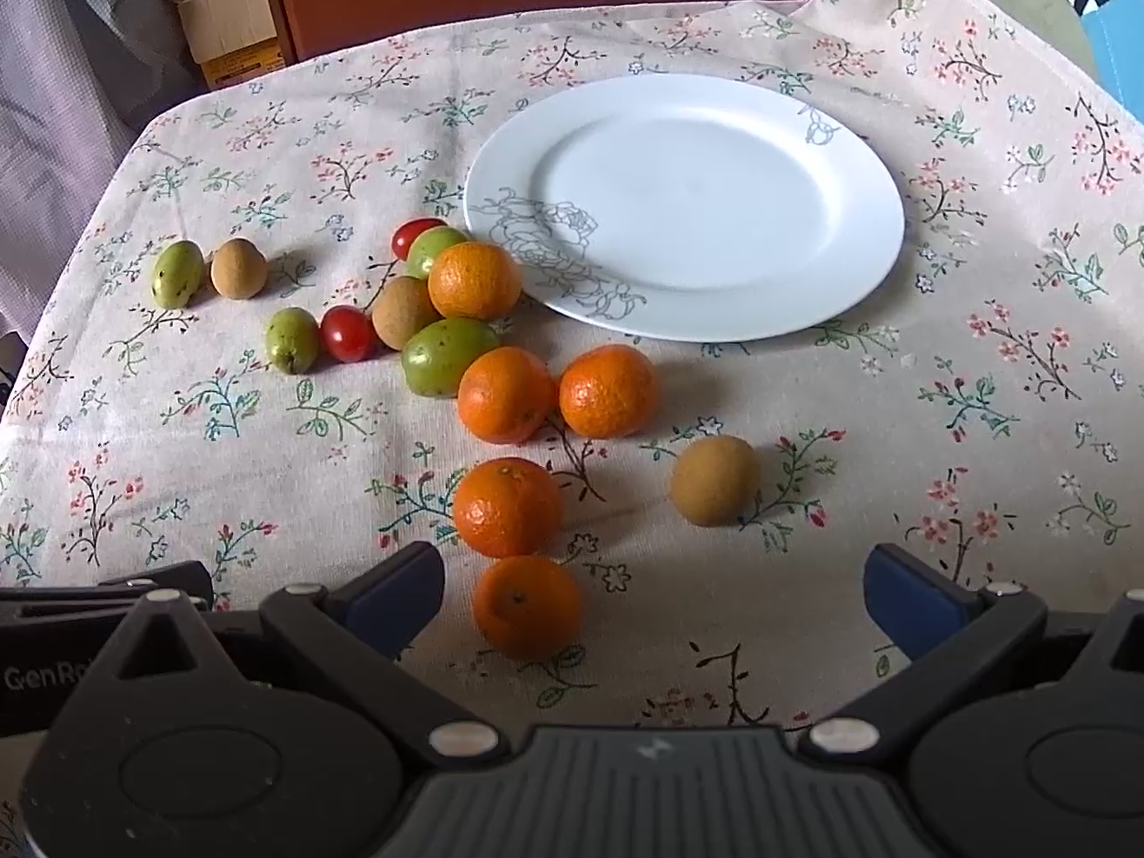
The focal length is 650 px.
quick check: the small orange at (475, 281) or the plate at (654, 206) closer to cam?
small orange
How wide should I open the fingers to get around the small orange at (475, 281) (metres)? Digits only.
0.034
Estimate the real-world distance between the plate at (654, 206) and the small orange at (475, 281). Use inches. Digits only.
4.3
